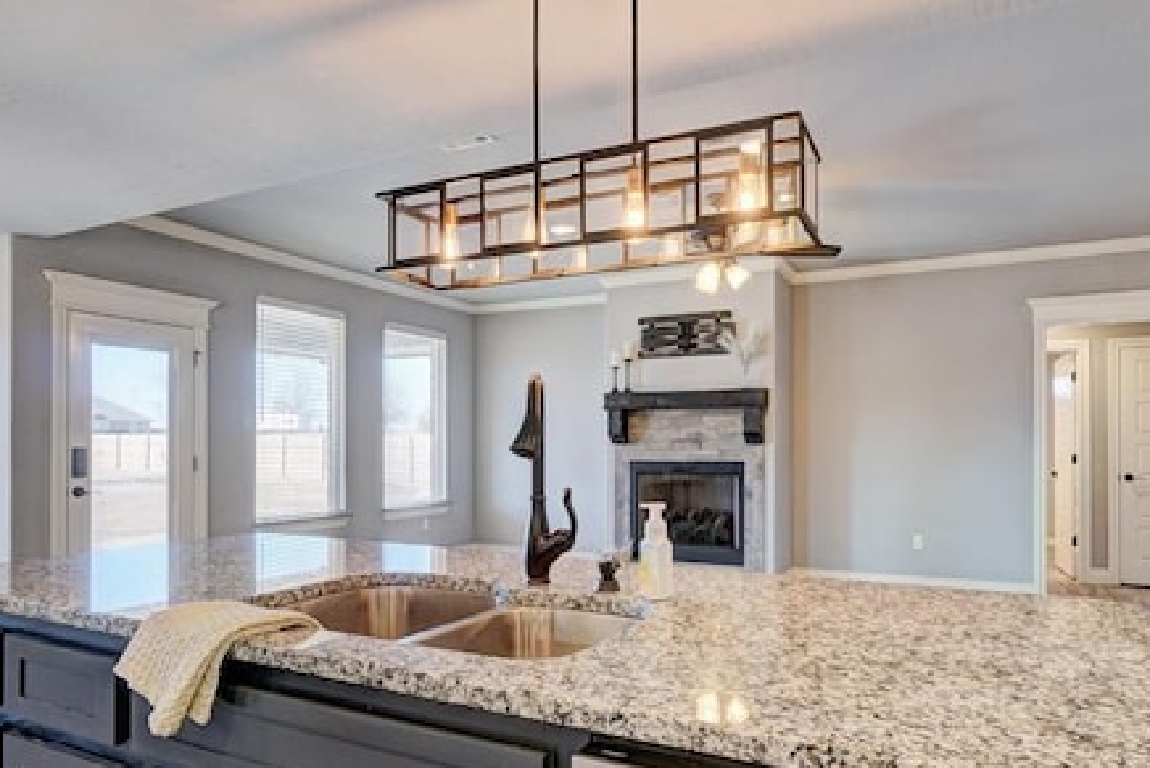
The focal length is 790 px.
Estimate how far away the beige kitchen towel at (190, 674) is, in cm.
135.8
